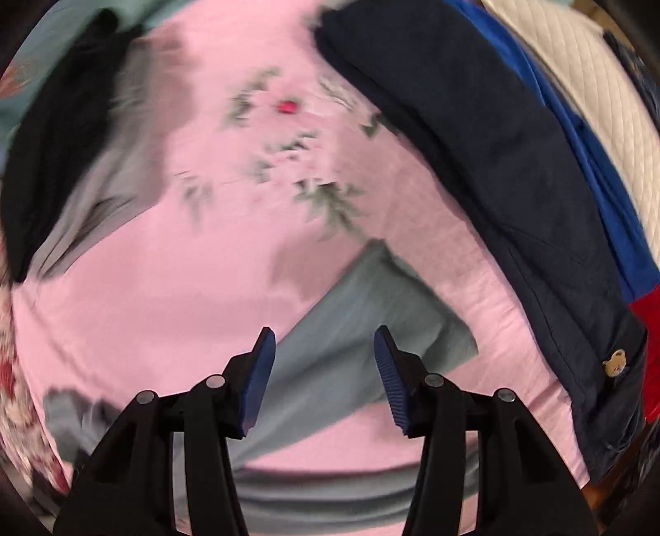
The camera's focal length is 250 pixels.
the spot at (170, 120) depth from viewpoint (centimetres) = 17.5
est. distance the spot at (203, 306) to the pink bedsheet at (164, 288) (centimetres) = 4.1
lens-to-pink bedsheet at (164, 288) distance (centimetres) = 17.6
how much farther the spot at (184, 164) is than the spot at (462, 353) (centimetres) = 2.5
farther from camera (the spot at (446, 354) vs the spot at (126, 255)) = spot at (126, 255)
measured depth of the spot at (203, 306) (centimetres) = 17.3
